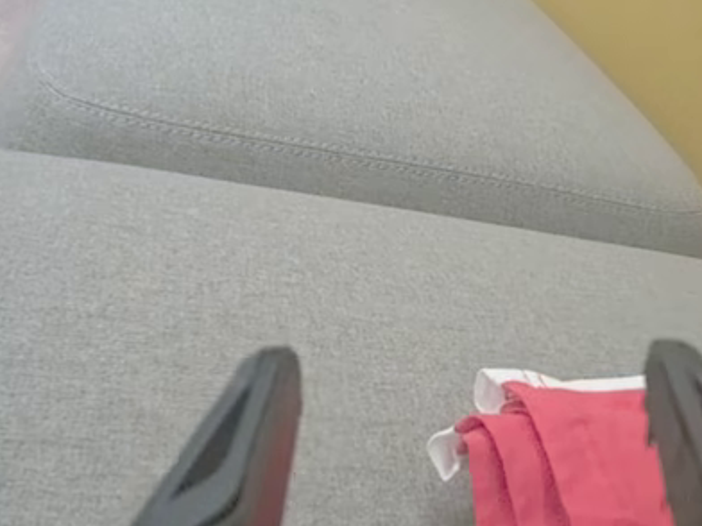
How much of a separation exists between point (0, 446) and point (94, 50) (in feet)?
1.38

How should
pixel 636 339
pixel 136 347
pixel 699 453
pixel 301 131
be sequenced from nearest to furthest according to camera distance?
pixel 699 453 < pixel 136 347 < pixel 636 339 < pixel 301 131

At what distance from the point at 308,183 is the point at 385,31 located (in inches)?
8.00

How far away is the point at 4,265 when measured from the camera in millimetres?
325

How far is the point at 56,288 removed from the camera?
1.043ft

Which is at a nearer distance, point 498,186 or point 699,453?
point 699,453

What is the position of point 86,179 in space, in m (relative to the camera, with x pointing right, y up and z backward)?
(-0.118, 0.037, -0.417)

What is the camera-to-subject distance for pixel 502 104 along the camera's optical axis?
683 mm

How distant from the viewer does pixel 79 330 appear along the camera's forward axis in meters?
0.30

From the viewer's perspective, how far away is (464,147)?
2.074 ft

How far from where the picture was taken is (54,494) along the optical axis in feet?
0.78

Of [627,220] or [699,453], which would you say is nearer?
[699,453]

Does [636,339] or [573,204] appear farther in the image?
[573,204]

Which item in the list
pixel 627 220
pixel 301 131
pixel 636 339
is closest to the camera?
pixel 636 339

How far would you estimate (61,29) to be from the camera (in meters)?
0.65

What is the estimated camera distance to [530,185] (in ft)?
2.08

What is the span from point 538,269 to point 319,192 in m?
0.22

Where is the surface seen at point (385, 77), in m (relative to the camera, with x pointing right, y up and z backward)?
(0.028, 0.138, -0.663)

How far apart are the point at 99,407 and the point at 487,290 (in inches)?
7.05

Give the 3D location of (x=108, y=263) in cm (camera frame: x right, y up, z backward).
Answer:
(-8.8, -0.1, -33.8)

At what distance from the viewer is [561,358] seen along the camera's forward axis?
13.48 inches

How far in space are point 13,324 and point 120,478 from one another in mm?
77

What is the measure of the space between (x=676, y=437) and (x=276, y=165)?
0.52 metres
